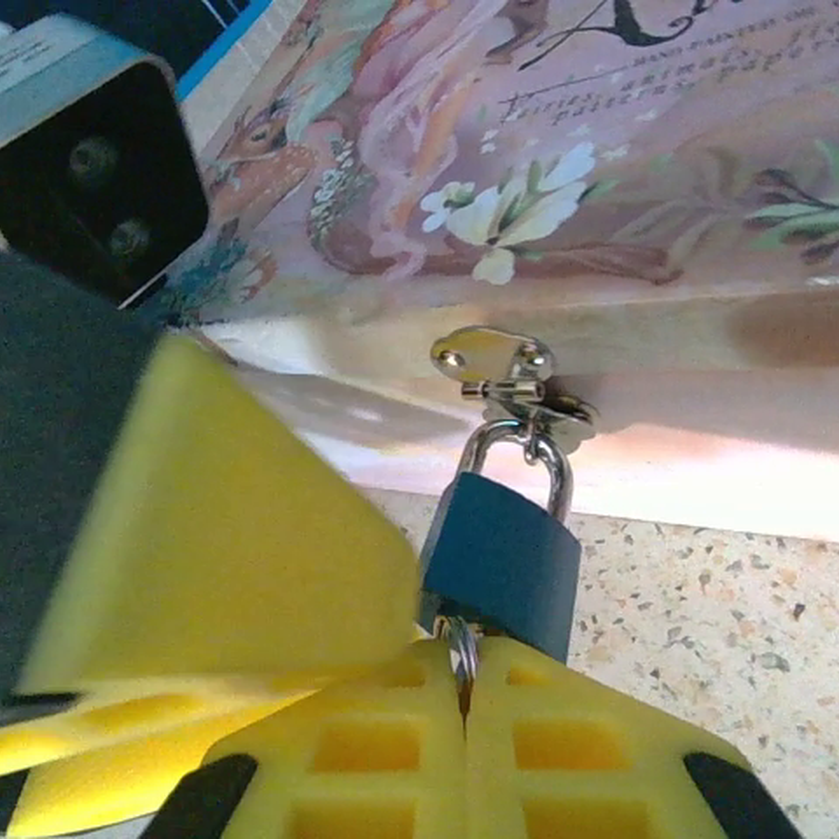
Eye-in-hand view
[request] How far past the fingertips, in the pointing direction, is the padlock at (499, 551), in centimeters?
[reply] 1.1 cm.
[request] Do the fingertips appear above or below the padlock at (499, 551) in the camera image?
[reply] Below.
